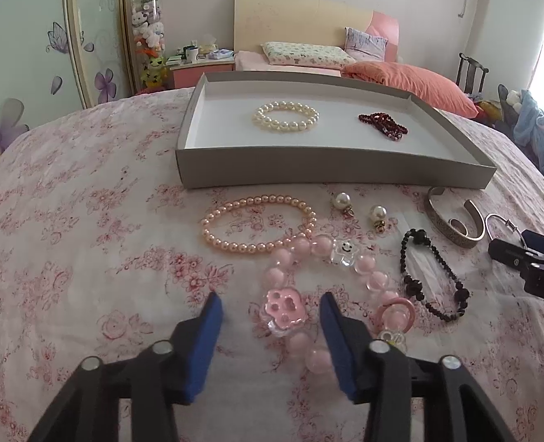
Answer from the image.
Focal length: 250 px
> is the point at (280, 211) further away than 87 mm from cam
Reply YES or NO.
YES
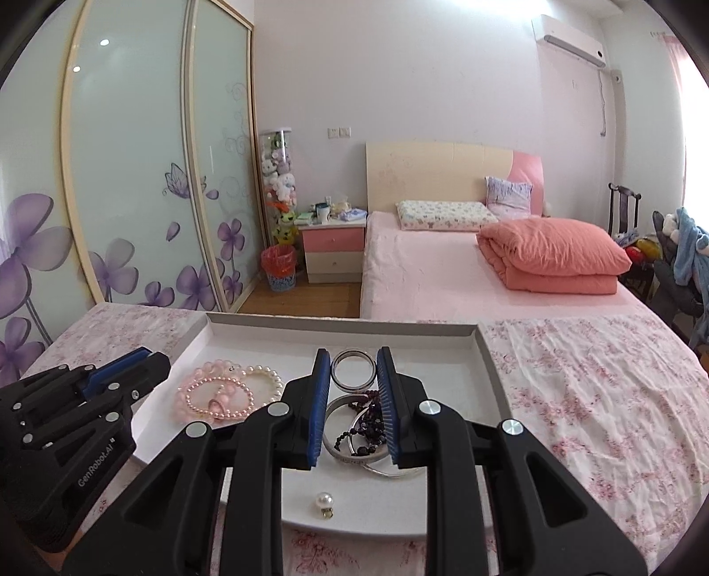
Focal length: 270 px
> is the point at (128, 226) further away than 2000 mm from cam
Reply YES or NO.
NO
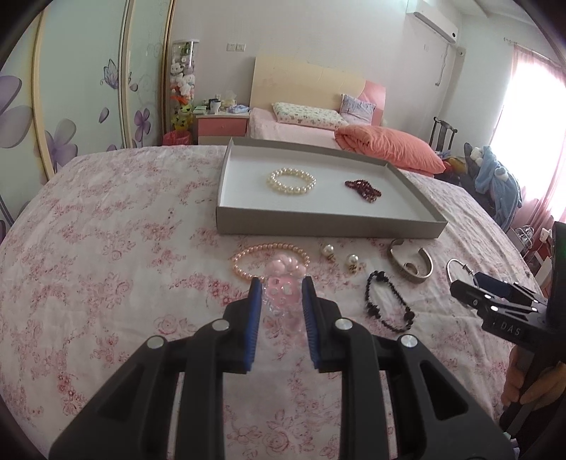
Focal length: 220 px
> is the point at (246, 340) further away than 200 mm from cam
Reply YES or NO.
NO
